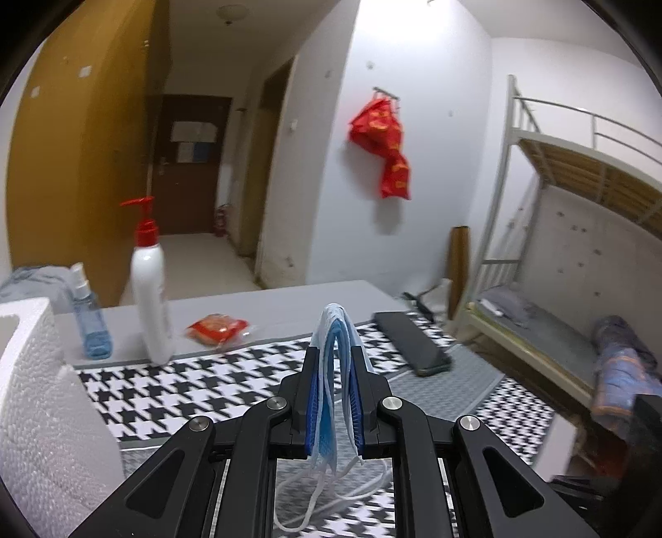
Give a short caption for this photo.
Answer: Gripper holding a face mask in a dorm room
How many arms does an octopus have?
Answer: An octopus has eight arms.
Tell me the distance from the viewpoint to the white pump bottle @ (151, 286). Roughly is fine.
Answer: 0.2 m
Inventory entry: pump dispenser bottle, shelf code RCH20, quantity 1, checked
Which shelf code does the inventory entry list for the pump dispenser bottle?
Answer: The shelf code listed is RCH20.
Estimate how far from the lens pixel (149, 149) is. Roughly is fine.
Answer: 2.3 m
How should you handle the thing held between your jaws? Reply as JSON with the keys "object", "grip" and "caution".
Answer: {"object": "blue face mask", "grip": "light pinch on the folded fabric", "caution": "keep the loose ear loops from snagging"}
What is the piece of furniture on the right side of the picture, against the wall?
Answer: It is a metal-framed bunk bed.
Of pixel (315, 362) and the red packet @ (217, 327), which one is farther from the camera?
Answer: The red packet @ (217, 327)
